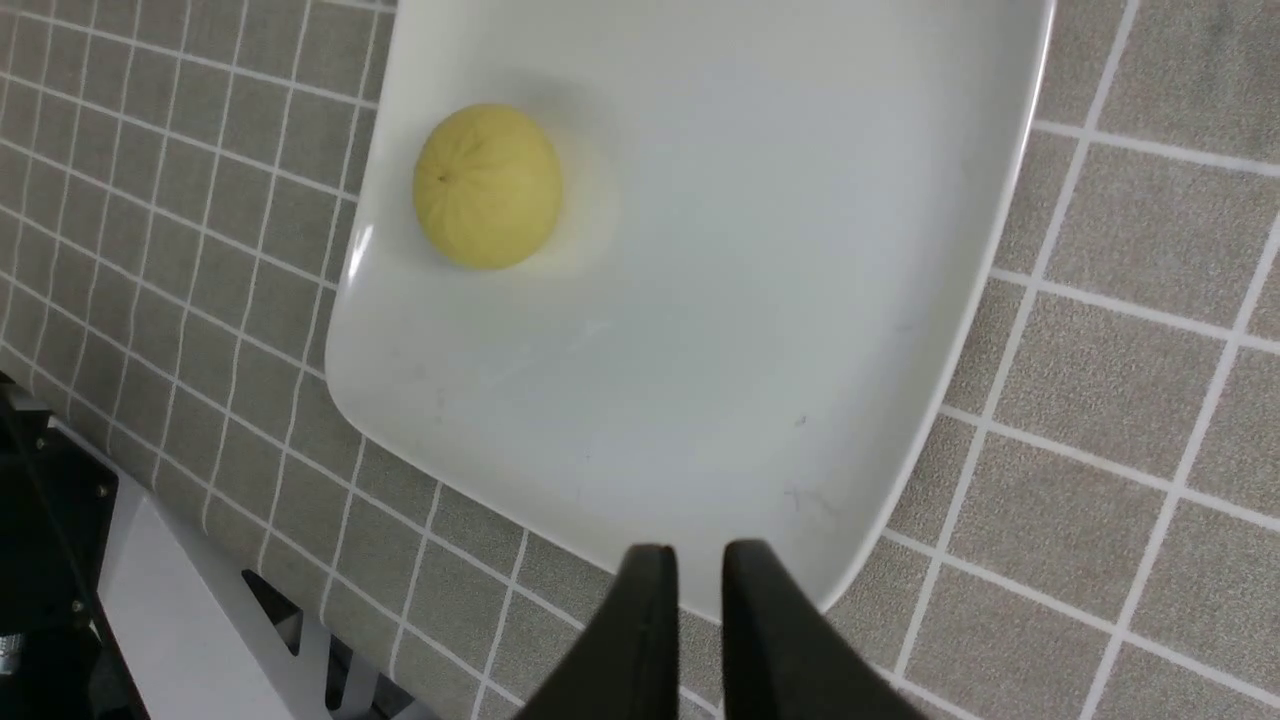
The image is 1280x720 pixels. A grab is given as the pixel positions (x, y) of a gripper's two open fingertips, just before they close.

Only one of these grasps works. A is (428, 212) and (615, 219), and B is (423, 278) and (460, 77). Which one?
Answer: A

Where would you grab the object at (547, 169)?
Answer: [[505, 292], [521, 93]]

